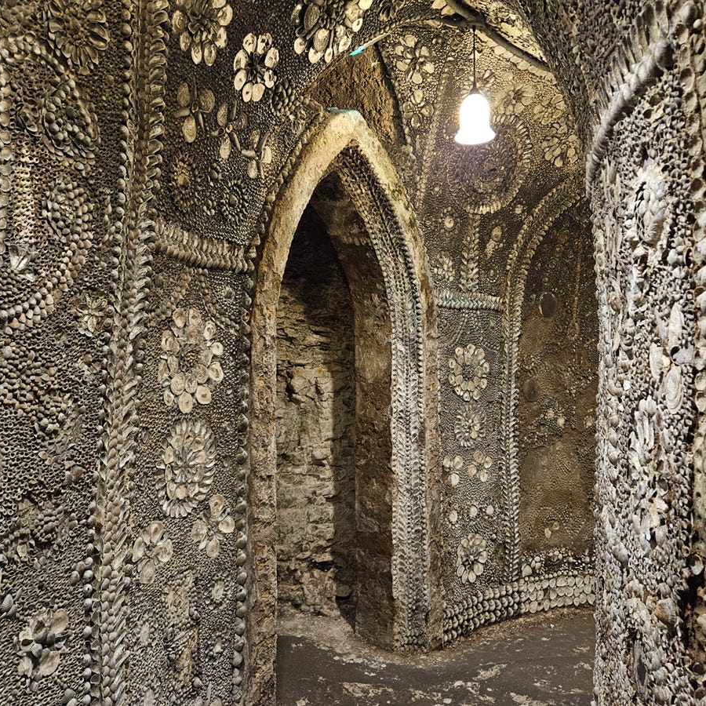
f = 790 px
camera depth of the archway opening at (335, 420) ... 3.5 m.
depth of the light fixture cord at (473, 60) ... 2.7 m.
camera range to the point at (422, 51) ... 2.8 m.
